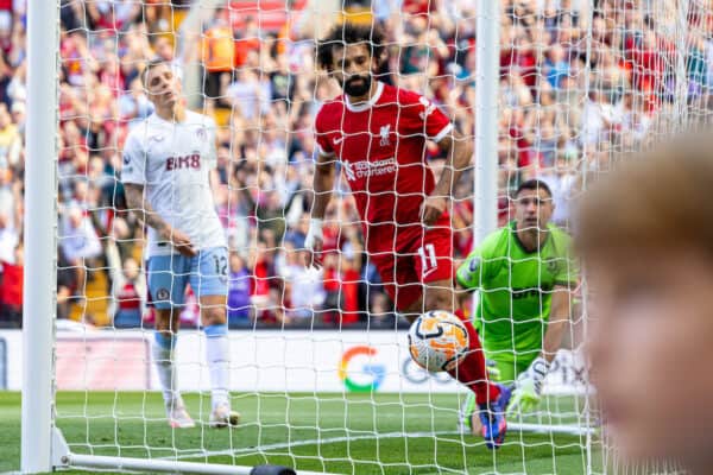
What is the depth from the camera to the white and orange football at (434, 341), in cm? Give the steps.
Edge pixels: (438, 310), (438, 372)
Real span across the view ≈ 27.9 cm
Span in pixels = 372 - 310 = 62 px
Focal length ≈ 2540 px
Depth = focal length * real span / span in pixels = 2540 * 27.9 / 62 = 1143.0 cm
